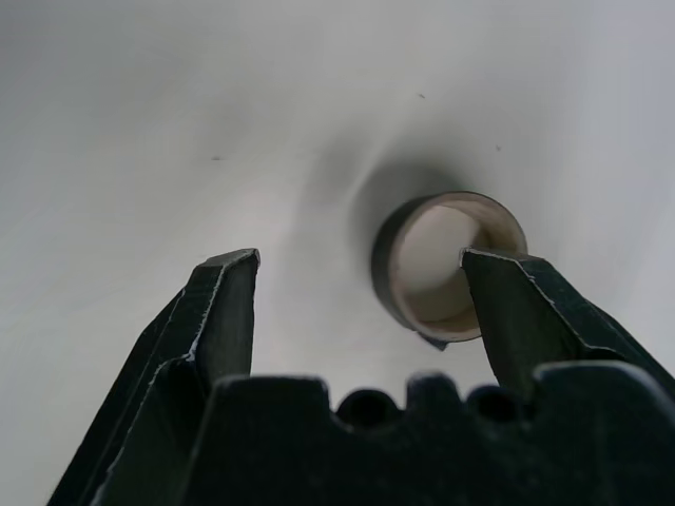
Could you estimate how far the spot at (464, 84) is from the camera in centimeters? Answer in JSON. Answer: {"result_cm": 15.6}
delta depth the spot at (515, 257) vs the spot at (316, 390) in centimeters? Answer in JSON. Answer: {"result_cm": 2.8}
How distant is the spot at (482, 304) from the spot at (464, 84) in centimeters? Answer in JSON. Answer: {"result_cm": 9.0}
How far is the spot at (452, 242) from me, looking through this camera in centimeters? Answer in JSON. Answer: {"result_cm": 15.5}
What distance separates the spot at (482, 304) from the camera in centimeters? Answer in JSON. Answer: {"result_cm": 10.9}
The spot at (335, 298): how much farther than the spot at (352, 411) in centimeters? Answer in JSON. Answer: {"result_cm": 8.2}
Based on this photo, what's the distance between the spot at (316, 390) and the spot at (352, 411) in centimeters? Answer in JSON. Answer: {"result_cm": 0.8}
